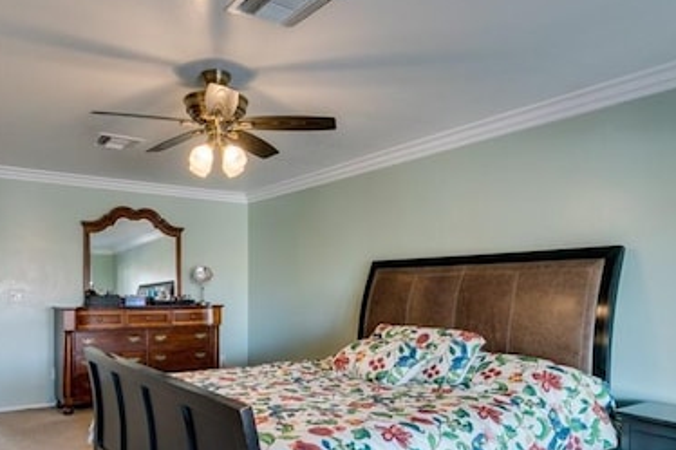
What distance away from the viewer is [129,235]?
19.5 feet

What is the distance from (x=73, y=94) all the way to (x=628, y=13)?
2.96 m

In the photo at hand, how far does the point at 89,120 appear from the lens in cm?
377

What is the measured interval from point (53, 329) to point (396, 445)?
4481 mm

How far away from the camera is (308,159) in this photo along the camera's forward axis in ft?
16.8

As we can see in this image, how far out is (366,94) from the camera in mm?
3490

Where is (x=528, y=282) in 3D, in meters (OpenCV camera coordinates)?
(1.21, 0.39, 3.67)

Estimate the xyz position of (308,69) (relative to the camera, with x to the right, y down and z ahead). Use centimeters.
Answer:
(-18, -84, 306)

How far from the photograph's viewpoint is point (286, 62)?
9.67ft

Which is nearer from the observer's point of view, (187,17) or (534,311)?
(187,17)

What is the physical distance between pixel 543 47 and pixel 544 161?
108 cm

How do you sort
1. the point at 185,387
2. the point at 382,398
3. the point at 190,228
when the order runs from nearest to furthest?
the point at 185,387
the point at 382,398
the point at 190,228

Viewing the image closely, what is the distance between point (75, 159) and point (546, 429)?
4387 mm

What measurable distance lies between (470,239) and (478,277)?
14.6 inches

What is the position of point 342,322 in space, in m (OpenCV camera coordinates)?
(0.03, 0.95, 5.25)

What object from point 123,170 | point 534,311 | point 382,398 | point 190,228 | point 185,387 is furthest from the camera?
point 190,228

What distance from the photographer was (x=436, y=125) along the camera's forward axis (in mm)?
4180

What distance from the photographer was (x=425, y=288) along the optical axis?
4.24m

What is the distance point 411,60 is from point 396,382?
6.12 ft

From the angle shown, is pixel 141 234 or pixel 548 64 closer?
pixel 548 64

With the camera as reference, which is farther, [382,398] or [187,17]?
[382,398]

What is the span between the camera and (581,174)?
12.1ft

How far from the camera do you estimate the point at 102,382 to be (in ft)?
10.6
